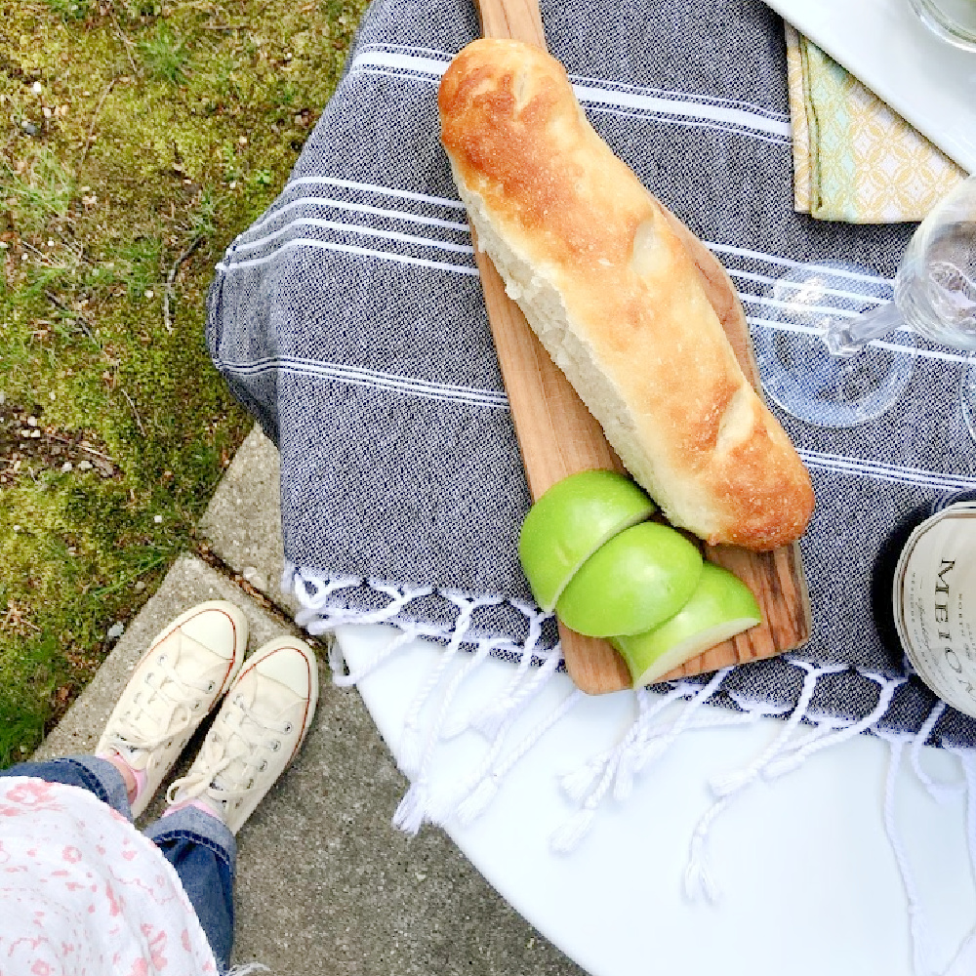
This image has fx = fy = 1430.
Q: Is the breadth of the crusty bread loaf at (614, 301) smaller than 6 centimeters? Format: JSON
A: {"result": false}
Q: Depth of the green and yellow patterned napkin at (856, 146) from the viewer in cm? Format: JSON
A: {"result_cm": 90.4}
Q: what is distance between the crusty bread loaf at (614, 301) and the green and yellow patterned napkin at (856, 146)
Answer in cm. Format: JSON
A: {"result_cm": 20.8}
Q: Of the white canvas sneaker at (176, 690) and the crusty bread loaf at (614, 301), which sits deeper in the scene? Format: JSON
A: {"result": "white canvas sneaker"}
